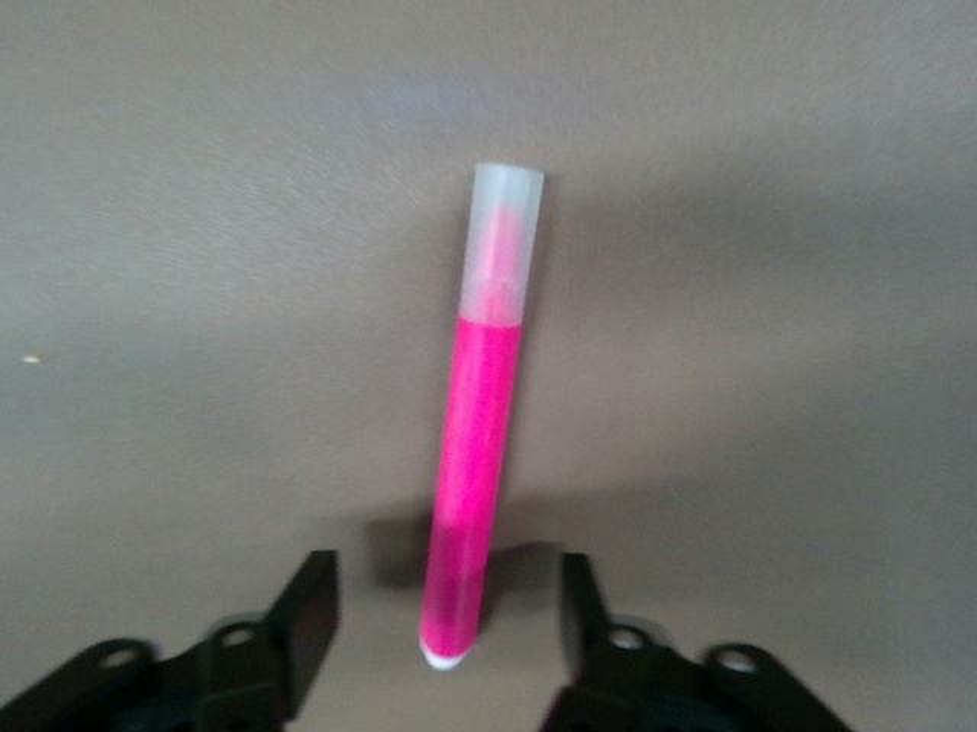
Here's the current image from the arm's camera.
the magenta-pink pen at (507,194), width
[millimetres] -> My estimate is 16mm.
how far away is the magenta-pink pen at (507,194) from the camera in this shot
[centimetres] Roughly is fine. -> Around 14cm.
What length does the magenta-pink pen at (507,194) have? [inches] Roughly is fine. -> About 5in.
